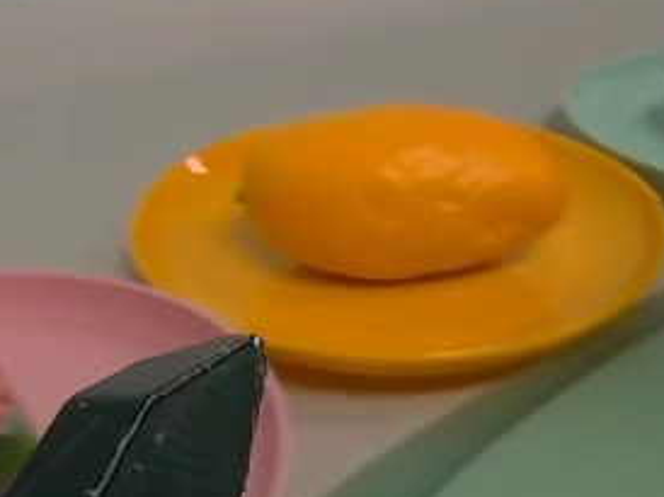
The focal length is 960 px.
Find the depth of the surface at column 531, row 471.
24.9 cm

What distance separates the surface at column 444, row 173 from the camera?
32.4 cm

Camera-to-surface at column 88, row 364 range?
30.0 cm

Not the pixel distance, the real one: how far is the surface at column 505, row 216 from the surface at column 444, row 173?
2.6 cm

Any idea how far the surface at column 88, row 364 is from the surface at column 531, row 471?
13.6 cm

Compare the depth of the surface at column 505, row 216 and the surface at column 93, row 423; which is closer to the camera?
The surface at column 93, row 423

